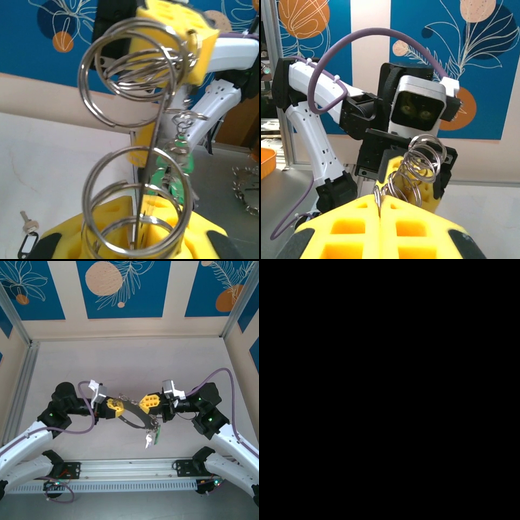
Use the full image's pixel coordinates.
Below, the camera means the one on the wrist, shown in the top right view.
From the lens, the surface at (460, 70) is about 70.1 cm away.
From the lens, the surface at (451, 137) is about 78.7 cm away.
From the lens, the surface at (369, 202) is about 8.2 cm away.
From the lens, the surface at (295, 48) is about 67.7 cm away.
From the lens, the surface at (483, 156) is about 81.4 cm away.
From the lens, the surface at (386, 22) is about 64.9 cm away.
